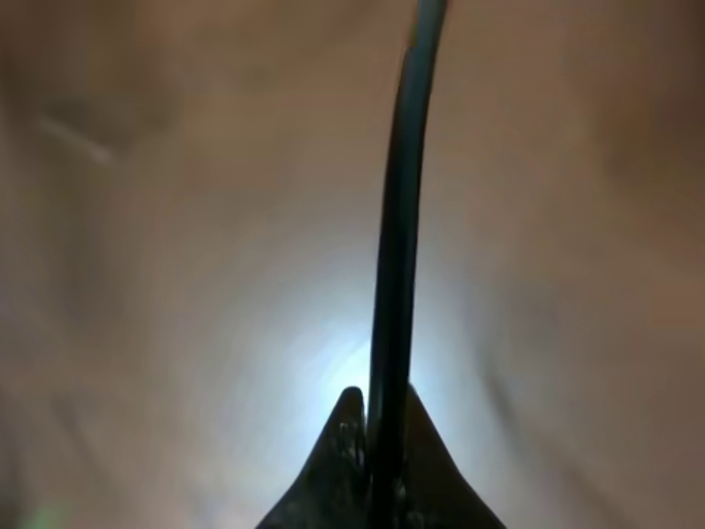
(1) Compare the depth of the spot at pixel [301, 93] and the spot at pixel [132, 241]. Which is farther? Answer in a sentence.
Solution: The spot at pixel [132, 241] is further.
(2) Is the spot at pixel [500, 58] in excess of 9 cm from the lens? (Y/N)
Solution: Y
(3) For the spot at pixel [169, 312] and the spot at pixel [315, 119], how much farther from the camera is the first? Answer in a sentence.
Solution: I'd say 4.8 cm.
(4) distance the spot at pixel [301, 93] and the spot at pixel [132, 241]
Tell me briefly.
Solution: 13.7 cm
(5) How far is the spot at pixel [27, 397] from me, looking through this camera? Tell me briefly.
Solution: Around 33.8 cm.
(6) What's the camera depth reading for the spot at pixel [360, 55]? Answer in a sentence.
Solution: It's 22.4 cm away.
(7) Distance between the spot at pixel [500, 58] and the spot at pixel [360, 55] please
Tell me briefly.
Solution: ~6.4 cm
